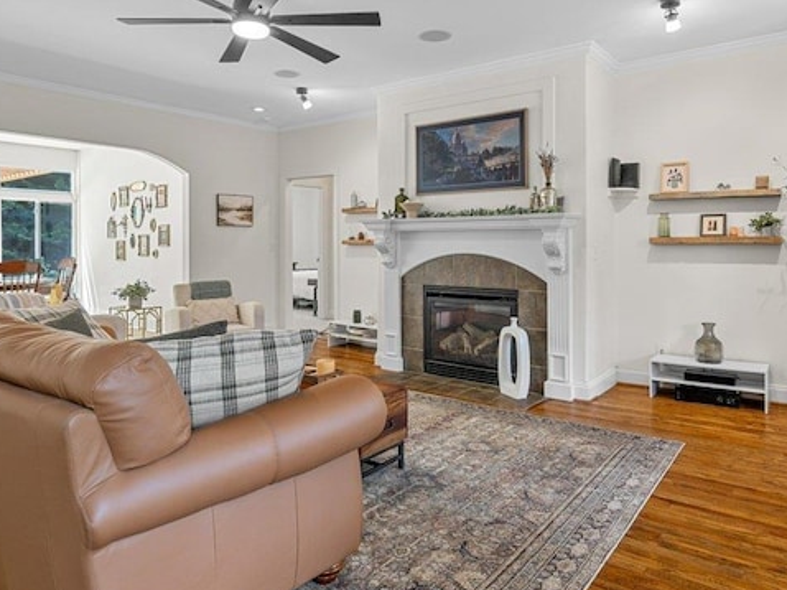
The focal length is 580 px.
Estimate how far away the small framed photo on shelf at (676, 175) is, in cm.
490.2
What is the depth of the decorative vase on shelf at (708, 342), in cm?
461.3
